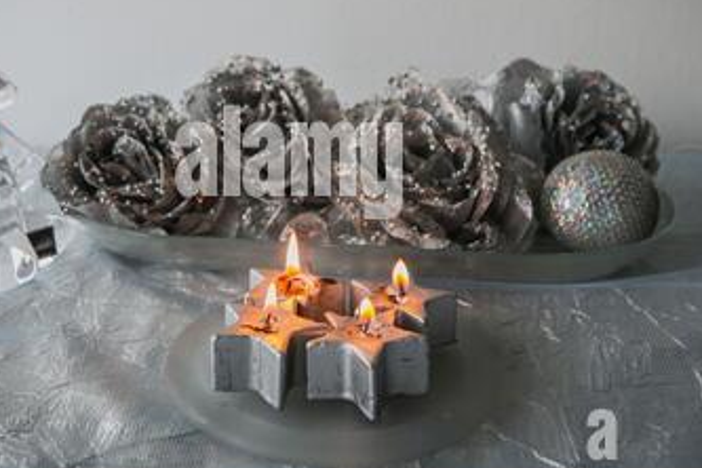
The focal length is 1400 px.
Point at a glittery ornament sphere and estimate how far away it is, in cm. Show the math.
Pixel: (599, 201)
Opposite edges: (542, 203), (656, 199)
Apparent size = √((656 − 542)² + (203 − 199)²) = 114 px
True size ≈ 6.7 cm
Distance = focal length × true size ÷ apparent size = 1400 × 6.7 ÷ 114 = 82.3 cm
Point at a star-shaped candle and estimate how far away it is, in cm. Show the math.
Pixel: (365, 359)
Opposite edges: (306, 361), (426, 359)
Apparent size = √((426 − 306)² + (361 − 359)²) = 120 px
True size ≈ 5.8 cm
Distance = focal length × true size ÷ apparent size = 1400 × 5.8 ÷ 120 = 67.7 cm
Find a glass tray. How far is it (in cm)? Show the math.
Pixel: (382, 260)
Opposite edges: (74, 218), (639, 260)
Apparent size = √((639 − 74)² + (260 − 218)²) = 567 px
True size ≈ 33.2 cm
Distance = focal length × true size ÷ apparent size = 1400 × 33.2 ÷ 567 = 82.0 cm
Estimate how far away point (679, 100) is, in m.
1.06
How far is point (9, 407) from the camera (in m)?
0.71
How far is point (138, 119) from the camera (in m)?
0.88
